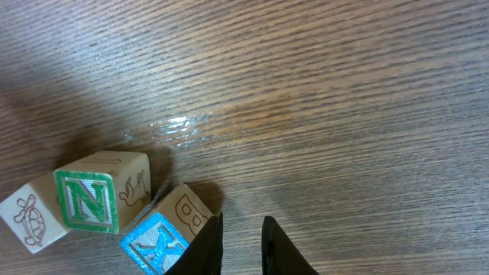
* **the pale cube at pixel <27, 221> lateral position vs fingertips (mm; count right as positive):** -104
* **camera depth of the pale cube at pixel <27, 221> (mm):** 119
